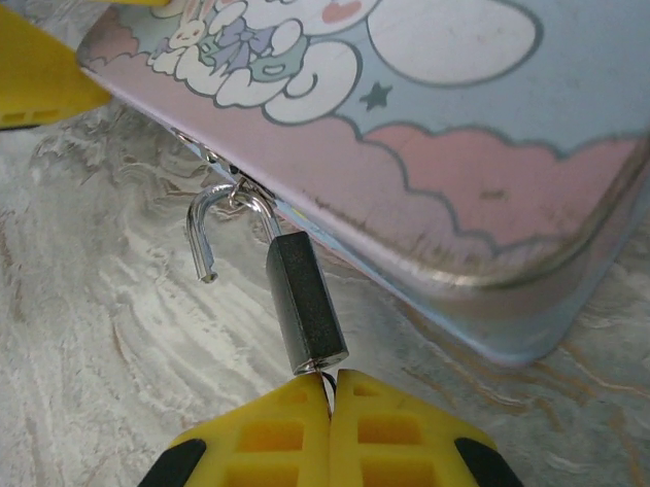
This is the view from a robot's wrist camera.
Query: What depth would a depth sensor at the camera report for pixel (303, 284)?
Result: 10.0 centimeters.
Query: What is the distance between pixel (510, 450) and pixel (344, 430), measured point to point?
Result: 5.9 centimeters.
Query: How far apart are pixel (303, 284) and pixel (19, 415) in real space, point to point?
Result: 18.1 centimeters.
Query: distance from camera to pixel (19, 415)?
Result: 19.0 centimeters.
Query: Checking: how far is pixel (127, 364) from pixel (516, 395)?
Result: 15.2 centimeters.
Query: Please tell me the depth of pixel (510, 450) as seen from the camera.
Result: 10.1 centimeters.
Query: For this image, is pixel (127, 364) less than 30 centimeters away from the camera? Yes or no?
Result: Yes.
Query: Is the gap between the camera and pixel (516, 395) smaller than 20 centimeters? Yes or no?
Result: Yes.
